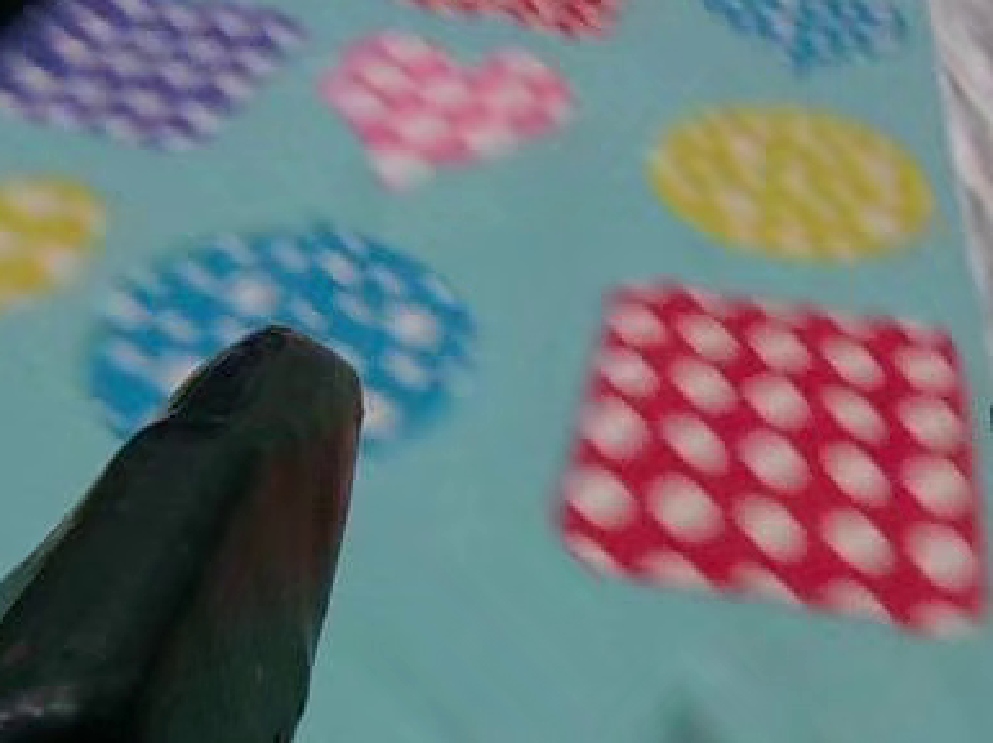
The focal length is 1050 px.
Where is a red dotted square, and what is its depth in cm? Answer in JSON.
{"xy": [775, 452], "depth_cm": 35.8}
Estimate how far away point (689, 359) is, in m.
0.389
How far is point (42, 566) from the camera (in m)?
0.064
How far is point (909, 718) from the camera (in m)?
0.286
